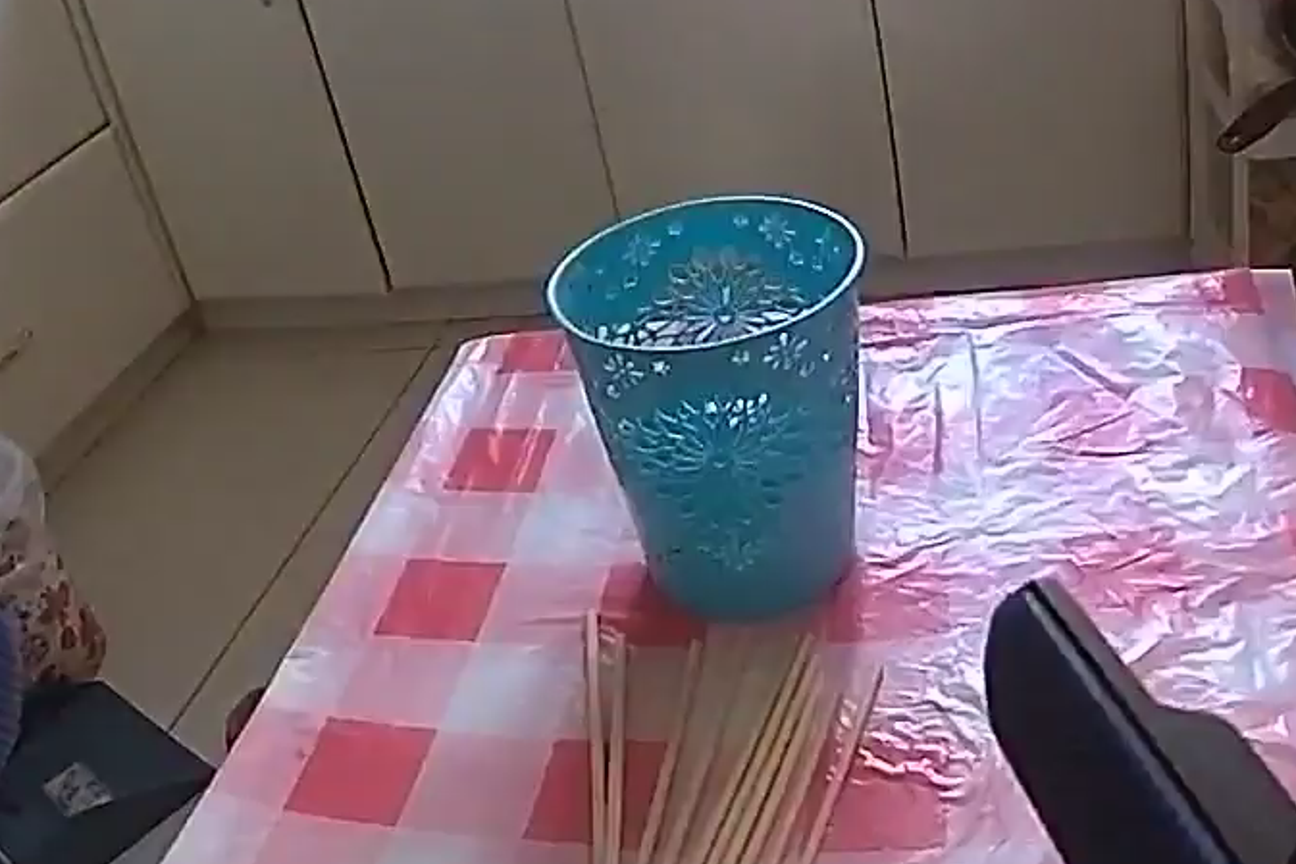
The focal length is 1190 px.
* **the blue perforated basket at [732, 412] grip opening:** 11.0 centimetres
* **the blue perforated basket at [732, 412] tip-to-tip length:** 19.2 centimetres
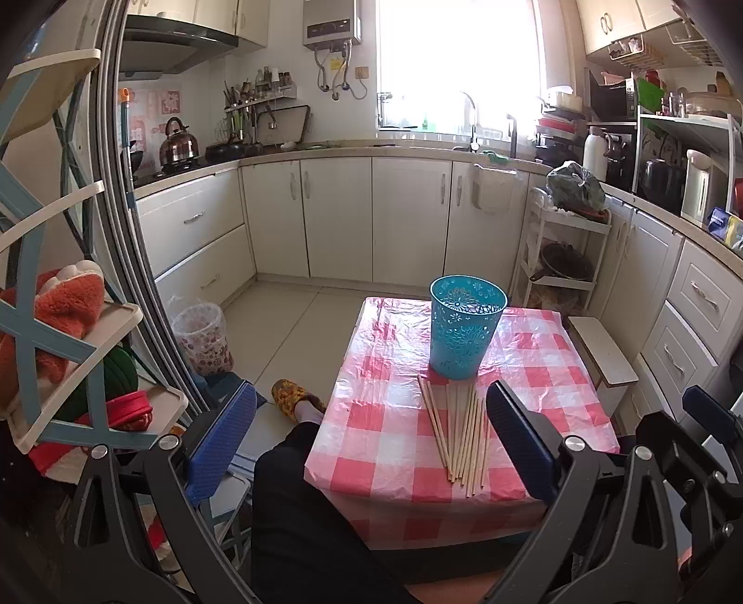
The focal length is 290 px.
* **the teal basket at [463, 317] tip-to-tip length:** 19.1 centimetres
